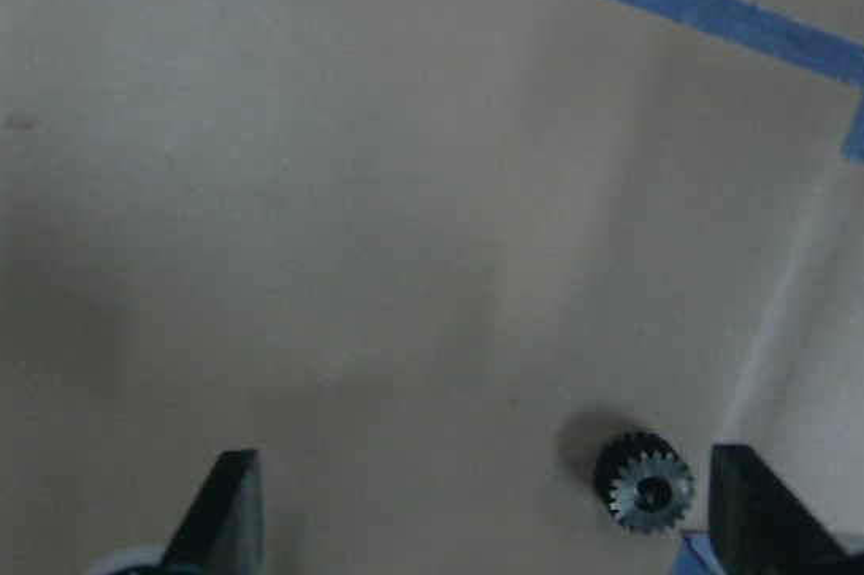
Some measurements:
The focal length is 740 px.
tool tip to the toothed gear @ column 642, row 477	0.044 m.
